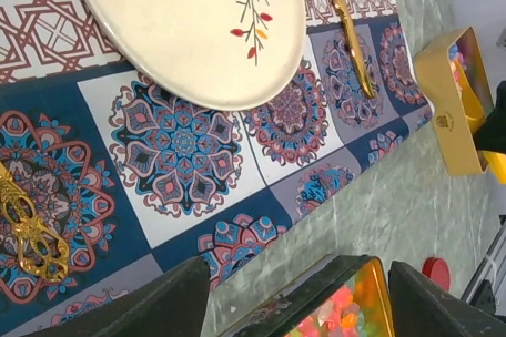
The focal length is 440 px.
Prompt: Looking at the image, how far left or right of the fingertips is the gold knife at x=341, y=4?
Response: 1.1 inches to the right, roughly.

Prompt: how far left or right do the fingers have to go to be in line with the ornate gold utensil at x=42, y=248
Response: 5.9 inches to the left to line up with the ornate gold utensil at x=42, y=248.

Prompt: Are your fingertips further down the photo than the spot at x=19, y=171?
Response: Yes.

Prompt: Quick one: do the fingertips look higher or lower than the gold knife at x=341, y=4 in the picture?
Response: In the picture, the fingertips appear lower than the gold knife at x=341, y=4.

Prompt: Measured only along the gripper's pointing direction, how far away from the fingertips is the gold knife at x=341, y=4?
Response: That'd be 15.1 inches.

